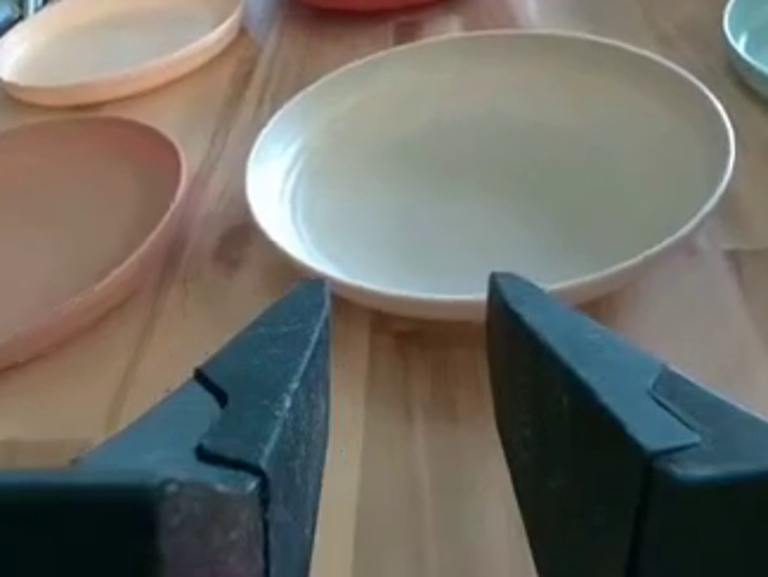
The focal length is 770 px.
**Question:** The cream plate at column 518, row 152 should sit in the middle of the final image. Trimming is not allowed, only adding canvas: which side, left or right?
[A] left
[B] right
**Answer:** [B] right

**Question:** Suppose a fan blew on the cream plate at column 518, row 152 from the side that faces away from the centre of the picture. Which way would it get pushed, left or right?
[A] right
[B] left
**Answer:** [B] left

